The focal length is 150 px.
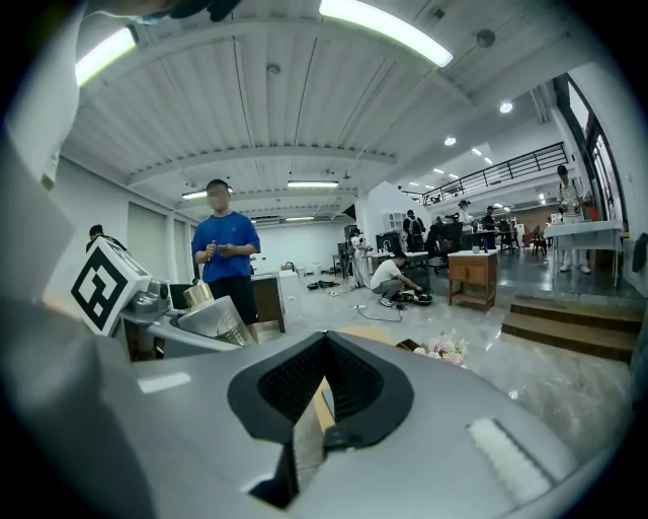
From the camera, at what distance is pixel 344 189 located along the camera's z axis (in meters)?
4.332

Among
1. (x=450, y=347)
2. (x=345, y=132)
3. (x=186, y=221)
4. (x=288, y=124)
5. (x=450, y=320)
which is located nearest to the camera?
(x=450, y=347)

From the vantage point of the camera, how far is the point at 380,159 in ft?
8.491

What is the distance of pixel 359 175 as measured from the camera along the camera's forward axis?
3534 mm

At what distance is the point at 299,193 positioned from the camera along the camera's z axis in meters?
4.016

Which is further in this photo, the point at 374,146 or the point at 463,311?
the point at 374,146

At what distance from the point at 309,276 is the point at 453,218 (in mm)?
4418

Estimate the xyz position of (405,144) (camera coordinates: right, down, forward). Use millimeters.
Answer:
(1480, -2100, 2261)

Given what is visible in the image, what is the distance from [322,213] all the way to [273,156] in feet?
10.251

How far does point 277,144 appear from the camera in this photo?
6.935ft

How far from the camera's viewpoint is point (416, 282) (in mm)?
2736

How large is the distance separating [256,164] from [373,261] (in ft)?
10.553

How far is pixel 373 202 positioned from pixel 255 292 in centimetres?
433.8

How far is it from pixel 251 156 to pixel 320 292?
3.187 metres

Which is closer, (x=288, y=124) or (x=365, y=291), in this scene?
(x=288, y=124)

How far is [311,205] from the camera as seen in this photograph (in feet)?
16.351

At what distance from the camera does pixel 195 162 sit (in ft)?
5.944

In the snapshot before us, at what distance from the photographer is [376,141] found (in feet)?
7.357

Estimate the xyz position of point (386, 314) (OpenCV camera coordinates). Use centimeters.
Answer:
(84.9, 80.2, 198.7)

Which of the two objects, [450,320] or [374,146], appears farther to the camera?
[374,146]

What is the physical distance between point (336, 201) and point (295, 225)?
1629mm

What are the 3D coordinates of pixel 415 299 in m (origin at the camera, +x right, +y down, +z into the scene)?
(1.383, 0.645, 2.110)

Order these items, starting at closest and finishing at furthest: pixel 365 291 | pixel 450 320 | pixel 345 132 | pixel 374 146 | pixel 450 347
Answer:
1. pixel 450 347
2. pixel 450 320
3. pixel 345 132
4. pixel 374 146
5. pixel 365 291
